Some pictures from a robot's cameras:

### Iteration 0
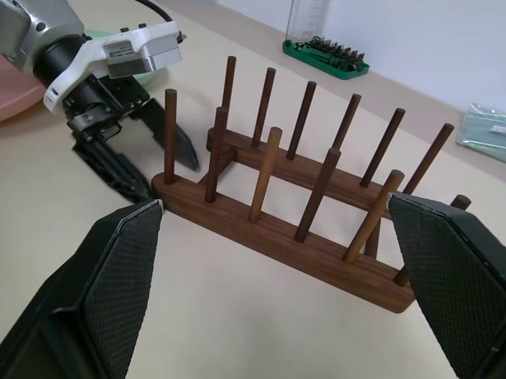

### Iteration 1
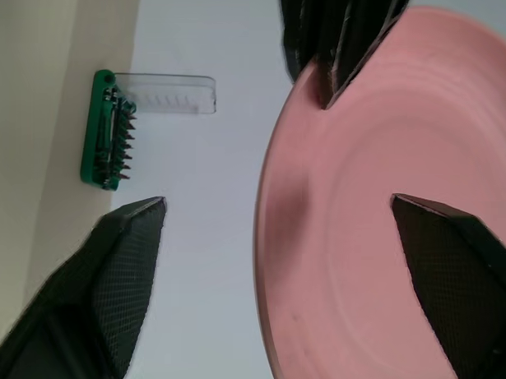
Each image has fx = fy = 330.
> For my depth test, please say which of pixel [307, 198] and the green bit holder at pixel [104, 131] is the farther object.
The more distant is the green bit holder at pixel [104, 131].
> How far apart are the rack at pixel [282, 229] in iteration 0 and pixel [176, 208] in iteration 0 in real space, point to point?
approx 85 millimetres
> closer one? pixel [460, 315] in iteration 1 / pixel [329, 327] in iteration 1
Pretty sure it's pixel [460, 315] in iteration 1.
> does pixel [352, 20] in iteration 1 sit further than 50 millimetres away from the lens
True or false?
true
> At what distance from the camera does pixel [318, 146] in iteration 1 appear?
Maybe 127 millimetres.
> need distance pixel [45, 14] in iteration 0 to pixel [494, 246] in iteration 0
Around 278 millimetres, point to point.
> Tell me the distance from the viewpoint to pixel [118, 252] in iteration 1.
Approximately 67 millimetres.
